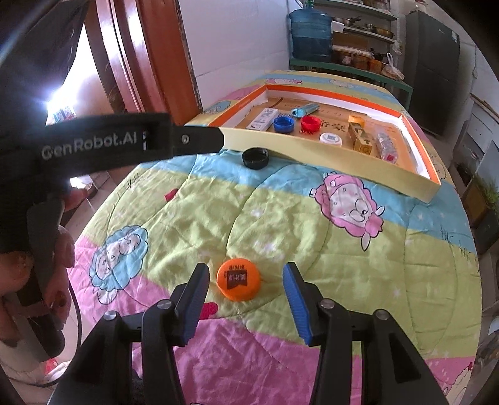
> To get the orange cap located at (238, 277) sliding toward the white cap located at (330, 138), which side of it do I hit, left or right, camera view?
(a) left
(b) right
a
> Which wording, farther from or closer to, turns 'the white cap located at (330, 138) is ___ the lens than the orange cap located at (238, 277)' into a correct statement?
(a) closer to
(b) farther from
b
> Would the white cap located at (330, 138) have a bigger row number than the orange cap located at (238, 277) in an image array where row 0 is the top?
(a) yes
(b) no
b
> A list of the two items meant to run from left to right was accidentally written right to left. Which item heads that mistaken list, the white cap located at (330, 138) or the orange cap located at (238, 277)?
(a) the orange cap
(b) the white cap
b
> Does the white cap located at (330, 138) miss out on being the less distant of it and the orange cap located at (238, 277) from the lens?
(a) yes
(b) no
a
